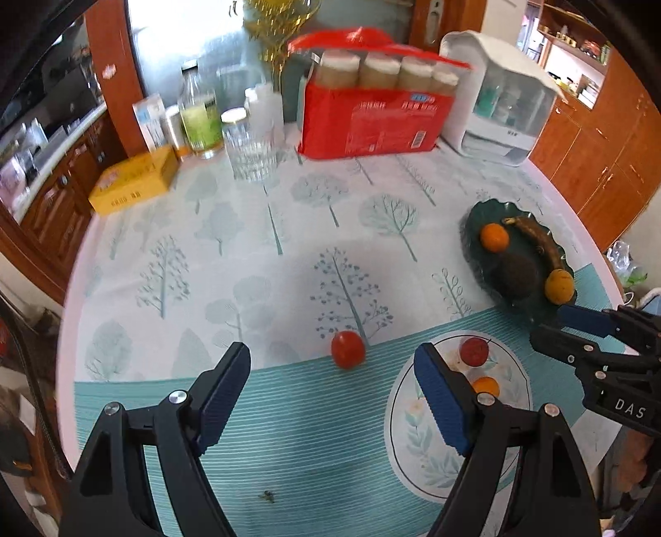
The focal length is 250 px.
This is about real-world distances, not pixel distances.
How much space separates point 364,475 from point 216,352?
0.20 m

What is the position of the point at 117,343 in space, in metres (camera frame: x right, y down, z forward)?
(-0.270, 0.081, 0.234)

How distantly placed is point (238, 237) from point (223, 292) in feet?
0.27

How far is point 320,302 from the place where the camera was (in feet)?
0.92

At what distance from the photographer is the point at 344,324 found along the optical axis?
0.27m

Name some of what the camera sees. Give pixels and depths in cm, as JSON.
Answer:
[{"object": "loose red tomato", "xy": [348, 349], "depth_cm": 22.9}]

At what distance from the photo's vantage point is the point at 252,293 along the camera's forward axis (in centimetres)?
28.1

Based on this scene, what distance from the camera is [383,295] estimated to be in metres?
0.29

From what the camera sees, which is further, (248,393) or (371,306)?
(371,306)

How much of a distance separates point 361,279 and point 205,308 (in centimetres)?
18.7

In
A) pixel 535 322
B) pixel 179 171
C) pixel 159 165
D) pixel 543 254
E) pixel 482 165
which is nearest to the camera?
pixel 535 322

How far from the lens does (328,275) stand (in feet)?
0.97

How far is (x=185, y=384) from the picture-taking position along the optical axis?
0.22 meters

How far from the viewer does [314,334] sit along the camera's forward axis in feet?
0.86

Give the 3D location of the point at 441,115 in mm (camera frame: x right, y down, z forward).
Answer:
(210, -306, 368)

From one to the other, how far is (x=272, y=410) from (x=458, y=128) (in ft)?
1.92

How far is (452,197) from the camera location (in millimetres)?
387

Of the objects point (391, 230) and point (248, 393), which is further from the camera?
point (391, 230)
